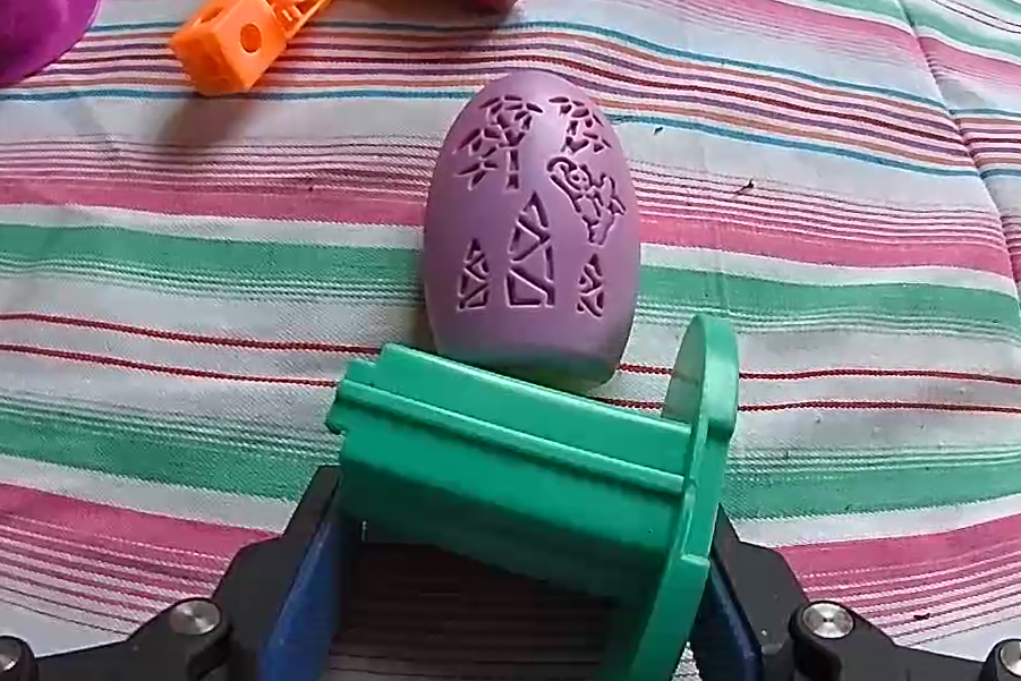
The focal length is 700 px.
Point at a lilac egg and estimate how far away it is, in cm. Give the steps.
Position in the image: (527, 211)
Edge pixels: (425, 216), (638, 232)
Span in the image = √((638 − 425)² + (232 − 216)²) = 214 px
Actual span ≈ 4.1 cm
Distance from the camera = focal length × actual span / span in the image = 700 × 4.1 / 214 = 13.4 cm
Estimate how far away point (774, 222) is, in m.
0.166
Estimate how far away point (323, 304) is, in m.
0.143
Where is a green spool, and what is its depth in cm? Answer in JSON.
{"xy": [521, 477], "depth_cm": 9.7}
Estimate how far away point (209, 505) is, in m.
0.119
